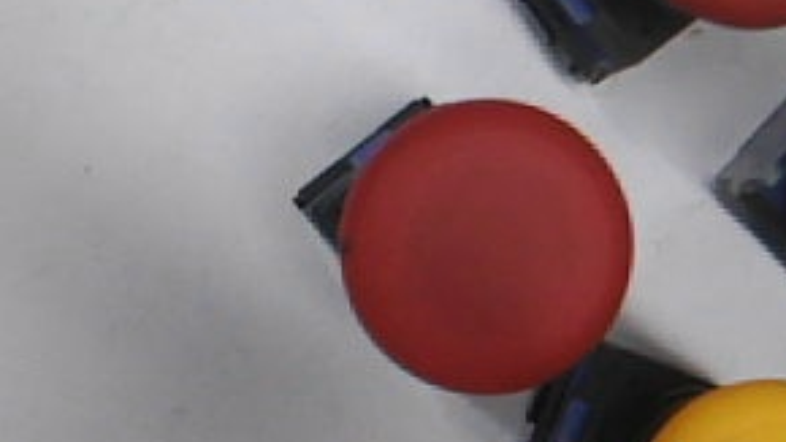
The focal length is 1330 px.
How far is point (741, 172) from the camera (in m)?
0.24
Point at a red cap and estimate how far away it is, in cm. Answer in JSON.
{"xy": [489, 245], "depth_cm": 16.9}
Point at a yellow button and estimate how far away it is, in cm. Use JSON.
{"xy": [776, 435], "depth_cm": 17.6}
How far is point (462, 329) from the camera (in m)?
0.17
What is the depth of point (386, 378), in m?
0.24
